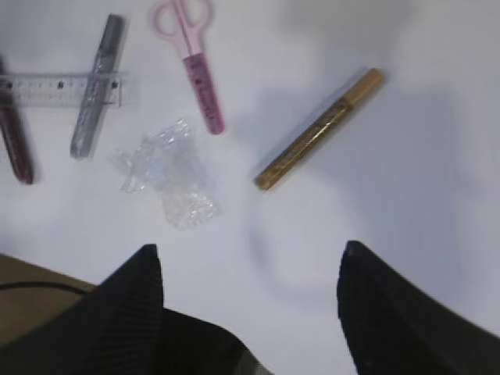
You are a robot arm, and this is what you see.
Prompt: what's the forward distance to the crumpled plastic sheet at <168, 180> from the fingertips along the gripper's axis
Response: approximately 0.196 m

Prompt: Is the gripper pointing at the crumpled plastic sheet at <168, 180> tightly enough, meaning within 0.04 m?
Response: no

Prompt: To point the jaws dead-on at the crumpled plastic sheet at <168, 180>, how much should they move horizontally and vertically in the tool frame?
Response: left by 0.064 m and down by 0.067 m

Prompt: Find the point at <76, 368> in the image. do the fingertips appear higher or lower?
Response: higher

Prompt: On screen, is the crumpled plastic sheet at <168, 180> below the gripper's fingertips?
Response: no

